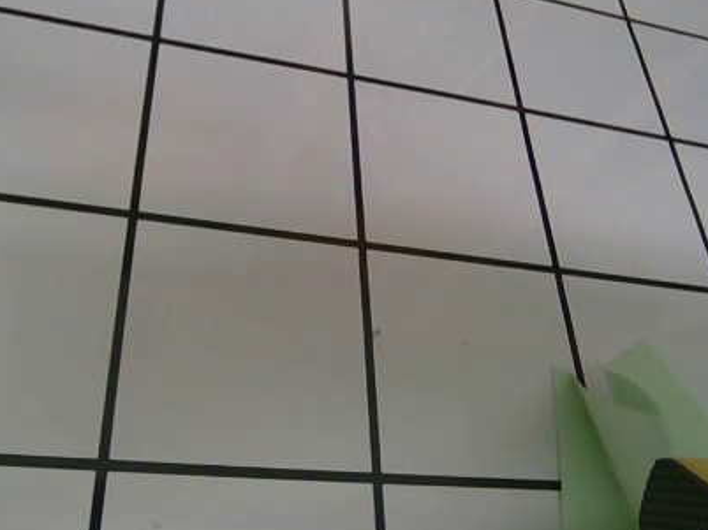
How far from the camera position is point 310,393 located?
0.887ft

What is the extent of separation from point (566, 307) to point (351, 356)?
0.113 meters

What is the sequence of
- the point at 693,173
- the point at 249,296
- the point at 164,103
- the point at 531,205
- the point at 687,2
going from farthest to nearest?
the point at 687,2, the point at 693,173, the point at 531,205, the point at 164,103, the point at 249,296

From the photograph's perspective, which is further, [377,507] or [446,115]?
[446,115]

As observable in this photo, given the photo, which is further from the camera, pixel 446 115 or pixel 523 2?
pixel 523 2

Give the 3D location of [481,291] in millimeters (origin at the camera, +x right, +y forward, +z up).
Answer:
(57, 322, -12)

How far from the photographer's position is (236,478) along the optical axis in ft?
0.808

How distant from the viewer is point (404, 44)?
382mm

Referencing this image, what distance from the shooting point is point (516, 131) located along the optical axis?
1.244ft

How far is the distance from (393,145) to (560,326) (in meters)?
0.116

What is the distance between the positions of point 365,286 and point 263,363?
59mm

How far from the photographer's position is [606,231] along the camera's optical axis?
0.366 meters

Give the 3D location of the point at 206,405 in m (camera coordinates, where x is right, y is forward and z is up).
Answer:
(-0.054, 0.254, -0.052)

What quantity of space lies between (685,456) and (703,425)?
0.055 ft

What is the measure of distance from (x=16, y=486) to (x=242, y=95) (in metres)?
0.194

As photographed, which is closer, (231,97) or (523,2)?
(231,97)

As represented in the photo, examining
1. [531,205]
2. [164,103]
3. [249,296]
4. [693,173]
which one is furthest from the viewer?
[693,173]

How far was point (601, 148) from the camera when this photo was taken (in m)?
0.396

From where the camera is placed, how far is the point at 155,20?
331mm

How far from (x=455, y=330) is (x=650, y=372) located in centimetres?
9.9

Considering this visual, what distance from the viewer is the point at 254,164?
1.020 feet

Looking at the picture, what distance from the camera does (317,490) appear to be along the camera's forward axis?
25.4 centimetres

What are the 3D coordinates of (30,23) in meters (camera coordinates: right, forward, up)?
(-0.148, 0.304, 0.111)
